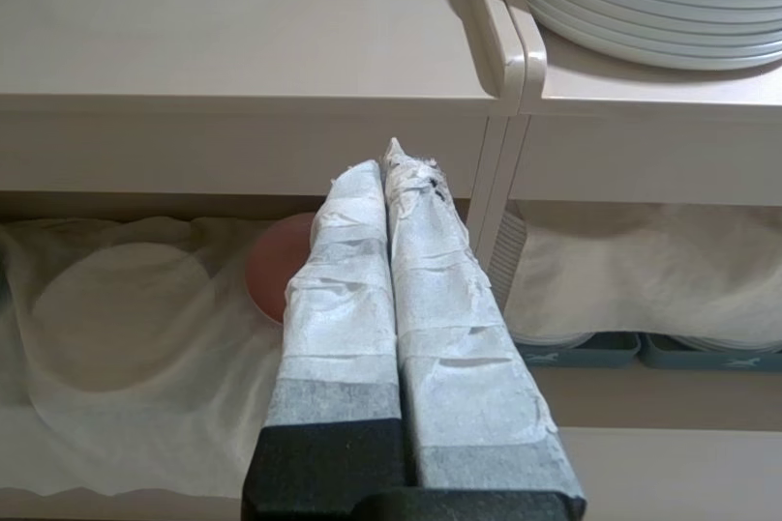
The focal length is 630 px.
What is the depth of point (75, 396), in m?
0.729
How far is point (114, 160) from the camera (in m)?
0.470
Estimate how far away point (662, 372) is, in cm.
82.3
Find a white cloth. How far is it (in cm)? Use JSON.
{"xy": [100, 392], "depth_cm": 73.0}
